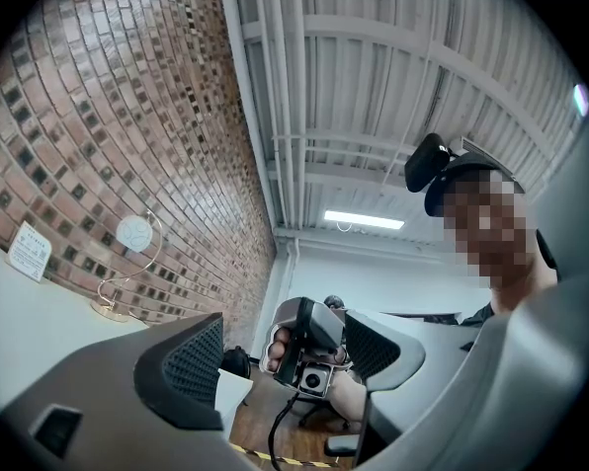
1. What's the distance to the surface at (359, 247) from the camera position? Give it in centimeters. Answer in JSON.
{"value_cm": 292.9}
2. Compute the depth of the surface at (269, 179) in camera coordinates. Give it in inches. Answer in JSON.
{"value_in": 83.0}
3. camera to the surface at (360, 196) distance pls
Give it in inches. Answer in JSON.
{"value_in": 95.6}
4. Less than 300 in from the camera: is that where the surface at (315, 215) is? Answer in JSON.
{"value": true}
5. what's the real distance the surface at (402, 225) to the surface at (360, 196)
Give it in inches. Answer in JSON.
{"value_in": 33.2}
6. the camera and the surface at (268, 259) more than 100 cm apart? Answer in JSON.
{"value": true}
